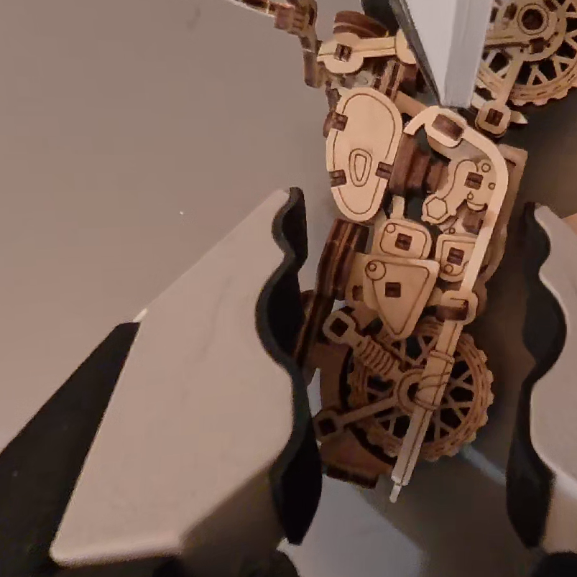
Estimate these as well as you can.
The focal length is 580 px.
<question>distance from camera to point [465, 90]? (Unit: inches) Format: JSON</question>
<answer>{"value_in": 3.9}</answer>
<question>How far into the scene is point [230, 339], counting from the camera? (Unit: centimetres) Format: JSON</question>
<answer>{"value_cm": 9.5}</answer>
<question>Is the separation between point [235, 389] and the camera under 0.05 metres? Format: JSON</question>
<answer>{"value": false}</answer>
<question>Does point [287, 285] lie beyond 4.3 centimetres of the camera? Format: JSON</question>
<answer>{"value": true}</answer>
